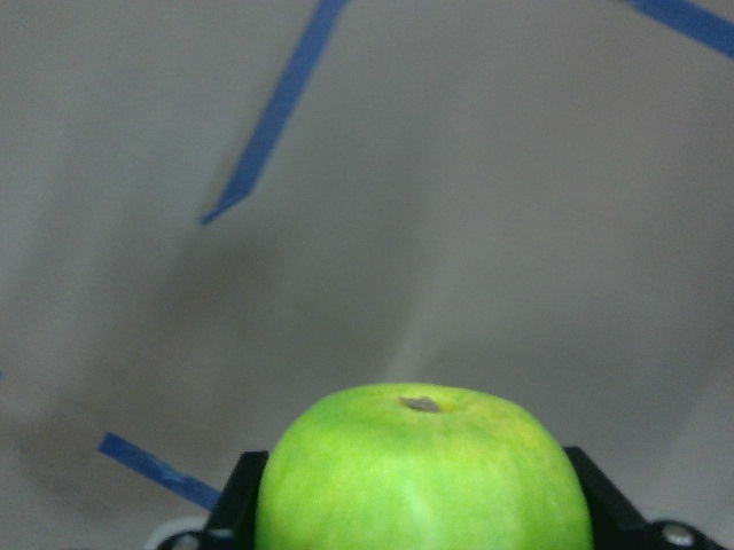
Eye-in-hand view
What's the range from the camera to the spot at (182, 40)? Approx. 0.199 m.
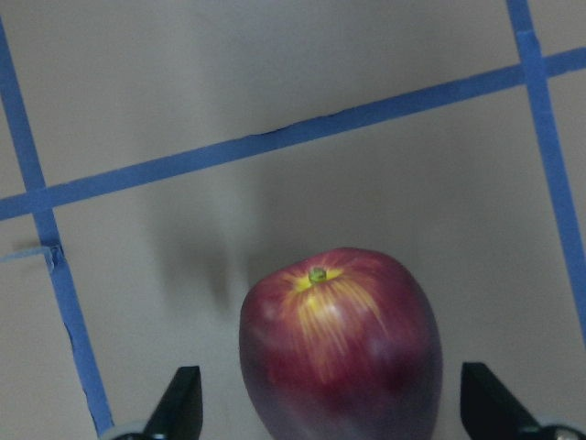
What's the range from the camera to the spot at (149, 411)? Approx. 0.206 m.
